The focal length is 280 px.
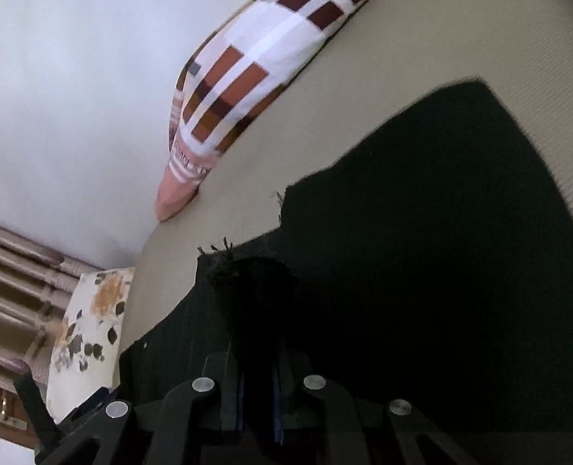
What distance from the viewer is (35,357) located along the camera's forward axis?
2.442 feet

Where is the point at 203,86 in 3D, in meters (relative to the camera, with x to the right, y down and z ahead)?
(-0.138, -0.262, 0.436)

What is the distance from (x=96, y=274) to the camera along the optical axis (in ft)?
3.018

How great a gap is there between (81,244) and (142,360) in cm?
95.3

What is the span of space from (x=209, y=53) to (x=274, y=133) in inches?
10.64

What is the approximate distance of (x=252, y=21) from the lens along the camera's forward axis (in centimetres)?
38.1

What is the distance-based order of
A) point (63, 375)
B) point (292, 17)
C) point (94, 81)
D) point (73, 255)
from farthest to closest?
point (73, 255)
point (63, 375)
point (94, 81)
point (292, 17)

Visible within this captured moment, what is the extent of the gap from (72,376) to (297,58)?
3.484 ft

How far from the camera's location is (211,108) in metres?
0.430

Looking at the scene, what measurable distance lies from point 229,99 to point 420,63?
0.307 metres

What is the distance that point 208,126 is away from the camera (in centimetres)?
44.7

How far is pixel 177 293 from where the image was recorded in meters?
0.437

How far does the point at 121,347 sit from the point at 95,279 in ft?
1.234

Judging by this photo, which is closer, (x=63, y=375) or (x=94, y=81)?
(x=94, y=81)

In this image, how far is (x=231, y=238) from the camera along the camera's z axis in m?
0.356

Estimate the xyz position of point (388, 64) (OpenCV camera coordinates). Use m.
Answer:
(0.108, -0.173, 0.238)

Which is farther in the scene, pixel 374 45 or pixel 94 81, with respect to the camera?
pixel 94 81

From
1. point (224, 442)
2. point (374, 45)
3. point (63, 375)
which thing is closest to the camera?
point (224, 442)

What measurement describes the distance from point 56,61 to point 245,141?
58.2 centimetres

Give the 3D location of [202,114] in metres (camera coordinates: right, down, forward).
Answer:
(-0.139, -0.207, 0.440)

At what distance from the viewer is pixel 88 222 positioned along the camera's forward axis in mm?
910

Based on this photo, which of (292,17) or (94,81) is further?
(94,81)

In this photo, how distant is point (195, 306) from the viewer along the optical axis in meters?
0.316
